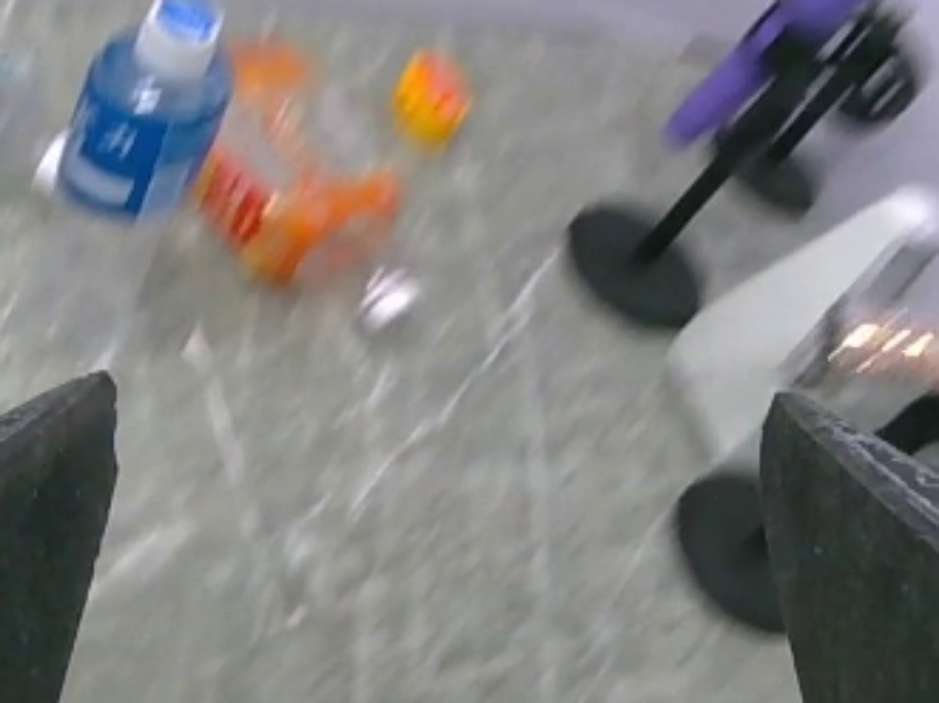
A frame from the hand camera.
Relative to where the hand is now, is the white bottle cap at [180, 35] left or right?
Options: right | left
left
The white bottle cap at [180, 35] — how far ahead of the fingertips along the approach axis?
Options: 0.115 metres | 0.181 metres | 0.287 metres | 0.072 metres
0.287 metres
